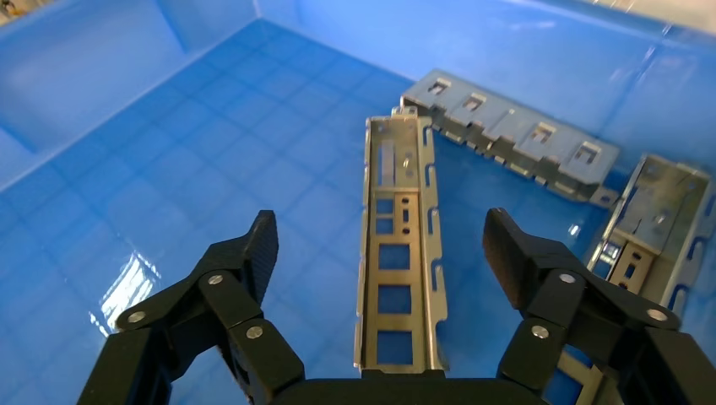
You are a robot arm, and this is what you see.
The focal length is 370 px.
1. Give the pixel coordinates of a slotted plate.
(x=516, y=136)
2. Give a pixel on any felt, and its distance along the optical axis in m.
Not found
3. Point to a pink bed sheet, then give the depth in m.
Not in this picture
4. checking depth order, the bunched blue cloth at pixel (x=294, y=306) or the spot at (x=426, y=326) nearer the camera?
Not in the image
